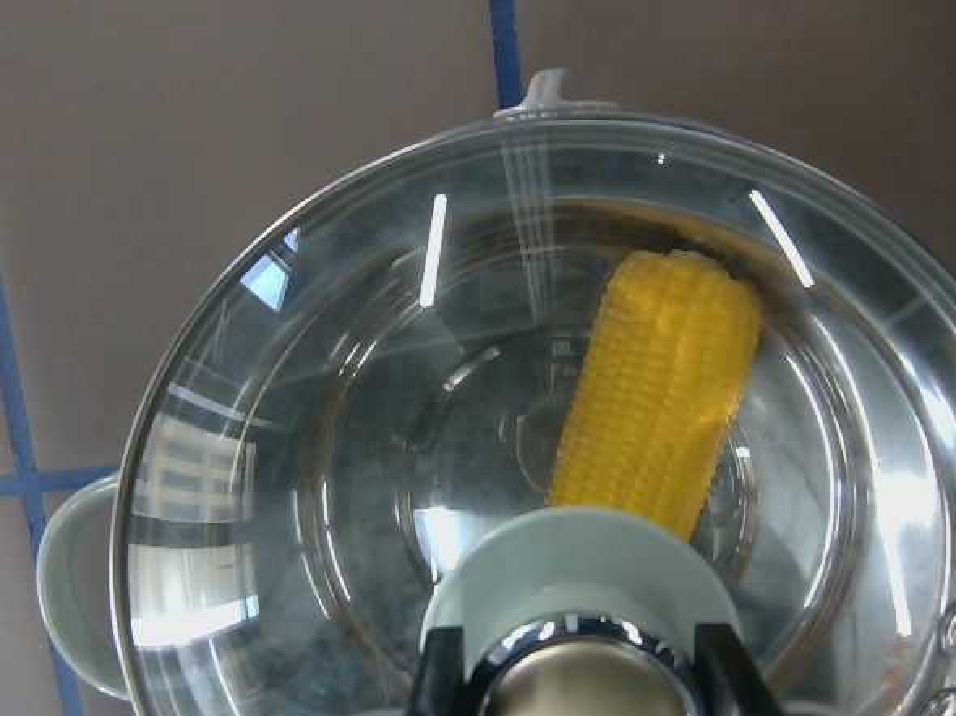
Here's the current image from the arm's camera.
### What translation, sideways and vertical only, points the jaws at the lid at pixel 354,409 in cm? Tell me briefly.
6.8 cm left and 4.3 cm up, roughly.

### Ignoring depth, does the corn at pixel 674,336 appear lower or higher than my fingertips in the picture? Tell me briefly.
In the picture, the corn at pixel 674,336 appears higher than the fingertips.

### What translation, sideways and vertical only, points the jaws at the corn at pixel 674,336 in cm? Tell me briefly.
3.2 cm right and 6.8 cm up, roughly.

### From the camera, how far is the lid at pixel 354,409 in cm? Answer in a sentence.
I'd estimate 24.9 cm.

